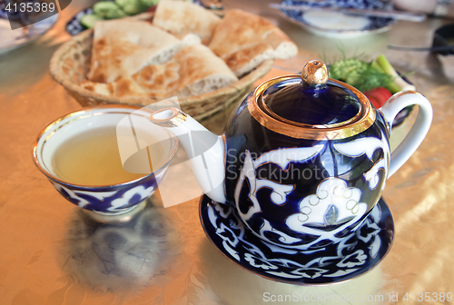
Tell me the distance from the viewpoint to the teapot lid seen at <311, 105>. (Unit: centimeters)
About 33.9 centimeters.

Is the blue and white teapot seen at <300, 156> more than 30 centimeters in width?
no

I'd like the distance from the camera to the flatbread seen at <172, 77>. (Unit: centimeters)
Approximately 56.9 centimeters.

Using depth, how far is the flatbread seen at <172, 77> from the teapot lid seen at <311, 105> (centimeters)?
About 26.8 centimeters.

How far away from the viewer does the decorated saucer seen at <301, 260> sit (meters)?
The camera is 0.373 meters from the decorated saucer seen at <301, 260>.

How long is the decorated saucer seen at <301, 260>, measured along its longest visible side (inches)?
That's around 5.5 inches.

